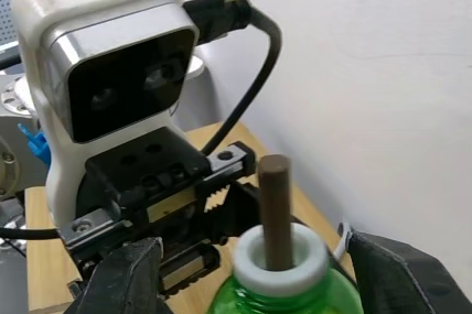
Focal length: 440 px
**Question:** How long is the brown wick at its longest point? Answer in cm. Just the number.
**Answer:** 2.7

